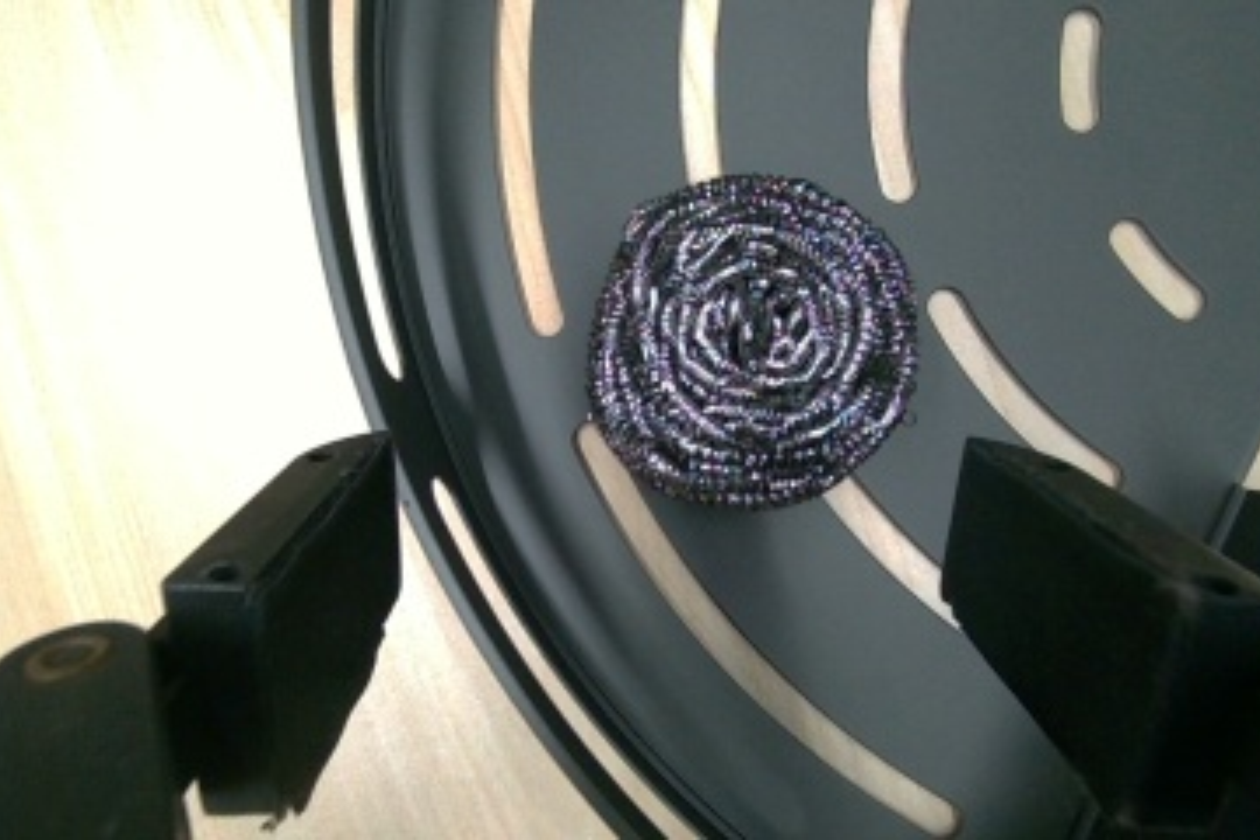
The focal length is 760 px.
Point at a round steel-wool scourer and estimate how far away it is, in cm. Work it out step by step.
Position in the image: (750, 341)
Endpoints: (752, 176), (752, 505)
Apparent size = 505 - 176 = 329 px
Physical size ~ 5.7 cm
Distance from the camera = focal length * physical size / apparent size = 760 * 5.7 / 329 = 13.2 cm
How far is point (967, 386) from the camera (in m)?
0.165
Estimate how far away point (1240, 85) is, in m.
0.161
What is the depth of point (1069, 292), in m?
0.164
